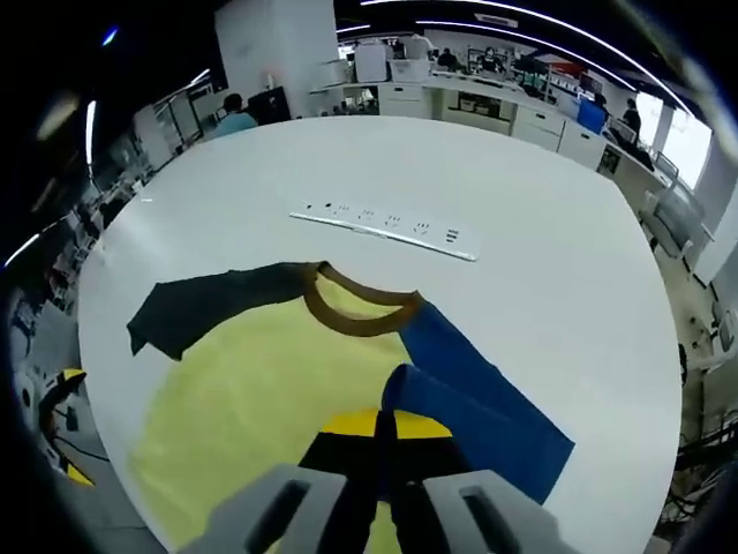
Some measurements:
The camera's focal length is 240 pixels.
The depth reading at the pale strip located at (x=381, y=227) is 33.0 centimeters.
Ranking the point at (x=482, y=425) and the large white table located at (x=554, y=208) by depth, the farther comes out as the large white table located at (x=554, y=208).
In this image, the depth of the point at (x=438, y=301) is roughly 25.8 centimeters.
